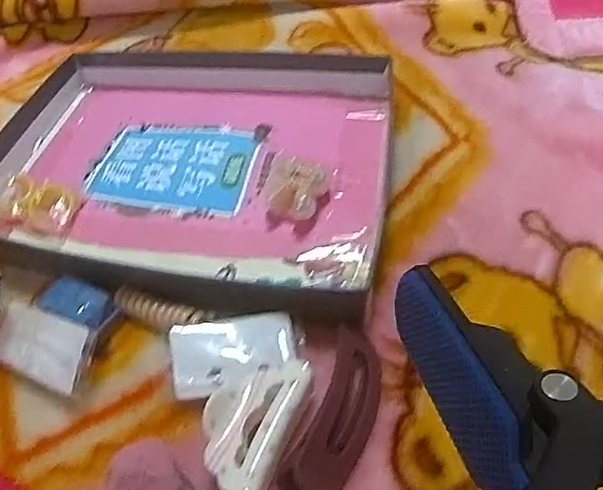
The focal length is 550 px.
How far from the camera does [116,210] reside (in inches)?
14.95

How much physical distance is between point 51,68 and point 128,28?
103mm

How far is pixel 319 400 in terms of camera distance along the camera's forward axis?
280 millimetres

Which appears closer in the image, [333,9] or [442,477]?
[442,477]

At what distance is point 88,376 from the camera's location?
292 mm

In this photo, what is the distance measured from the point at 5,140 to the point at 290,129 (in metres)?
0.236

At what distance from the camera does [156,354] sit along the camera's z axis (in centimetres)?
30.2

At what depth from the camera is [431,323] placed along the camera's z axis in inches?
4.27

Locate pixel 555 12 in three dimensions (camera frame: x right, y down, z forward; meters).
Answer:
(0.263, -0.211, 0.466)

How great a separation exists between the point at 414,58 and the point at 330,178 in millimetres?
168

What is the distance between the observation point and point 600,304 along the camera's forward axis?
0.959ft

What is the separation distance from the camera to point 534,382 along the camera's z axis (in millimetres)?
87

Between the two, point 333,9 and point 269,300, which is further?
point 333,9

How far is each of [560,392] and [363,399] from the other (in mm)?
193

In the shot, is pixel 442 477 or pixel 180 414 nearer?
pixel 442 477

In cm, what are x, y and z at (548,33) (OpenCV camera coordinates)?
(24.2, -18.3, 45.3)

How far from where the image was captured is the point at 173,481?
232 millimetres

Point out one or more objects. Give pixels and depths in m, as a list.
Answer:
- white clip [257,418]: 0.259 m
